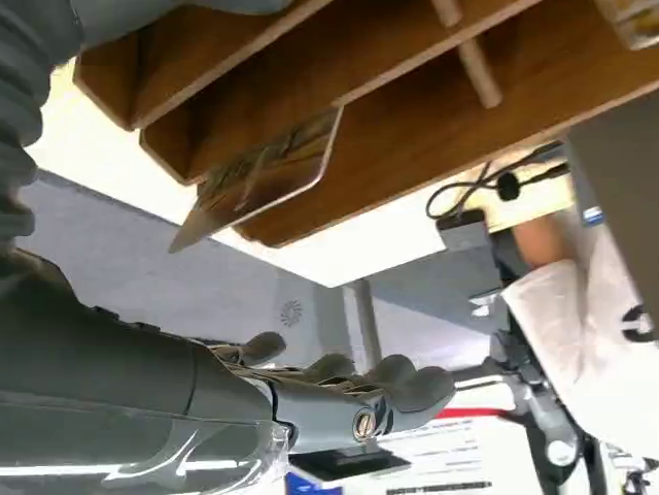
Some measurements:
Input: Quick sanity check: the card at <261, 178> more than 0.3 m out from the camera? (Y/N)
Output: N
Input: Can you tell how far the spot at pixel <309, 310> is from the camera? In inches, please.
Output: around 58.6 in
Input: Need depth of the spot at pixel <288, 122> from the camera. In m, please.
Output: around 0.138 m
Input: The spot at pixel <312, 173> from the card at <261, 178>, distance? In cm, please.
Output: around 2.4 cm
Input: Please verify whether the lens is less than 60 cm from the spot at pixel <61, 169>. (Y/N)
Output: Y
